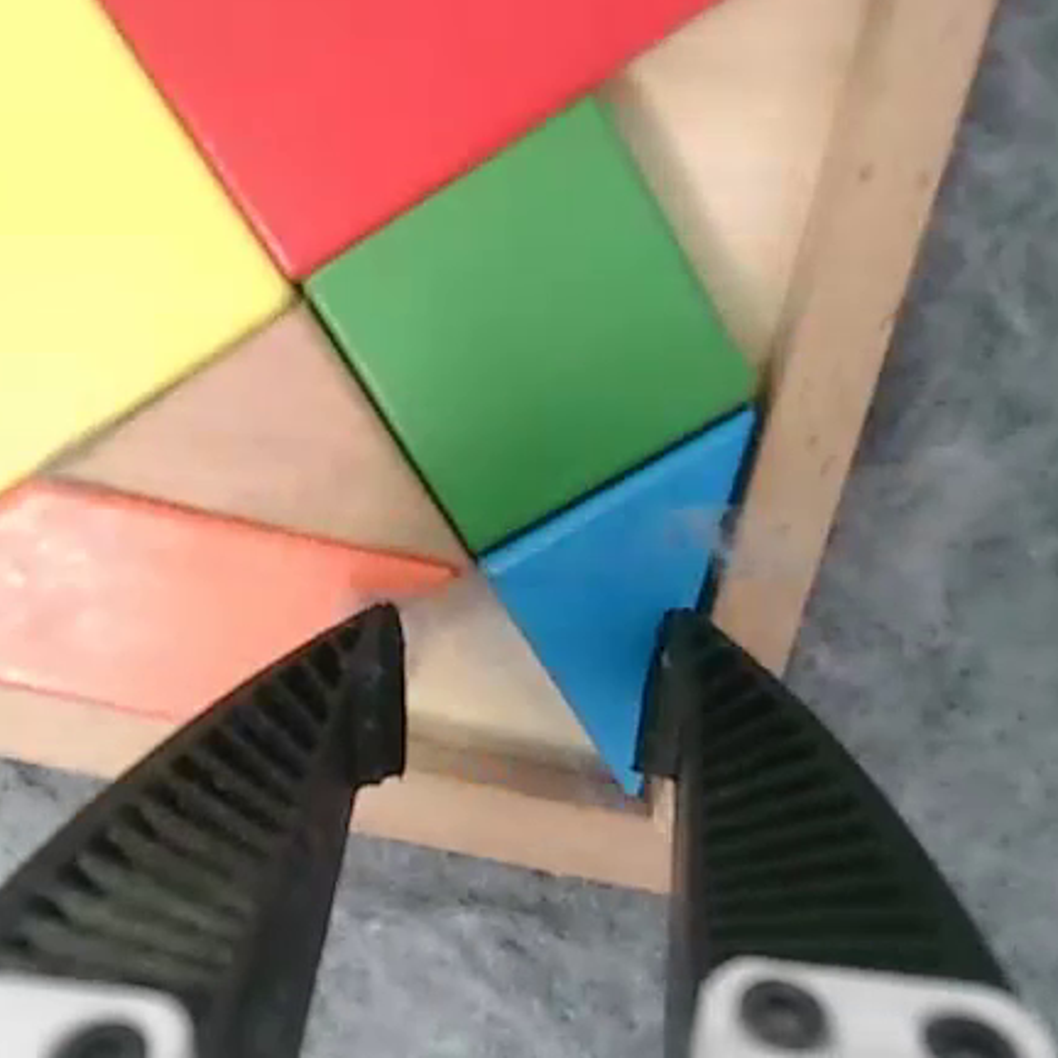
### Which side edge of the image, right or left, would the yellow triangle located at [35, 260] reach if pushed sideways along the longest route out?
right

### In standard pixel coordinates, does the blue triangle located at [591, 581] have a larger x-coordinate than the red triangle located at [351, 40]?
yes

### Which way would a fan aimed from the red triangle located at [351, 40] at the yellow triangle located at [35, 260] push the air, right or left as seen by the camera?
left

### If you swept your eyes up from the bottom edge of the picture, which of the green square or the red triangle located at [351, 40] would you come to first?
the green square

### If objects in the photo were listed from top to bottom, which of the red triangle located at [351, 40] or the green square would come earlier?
the red triangle

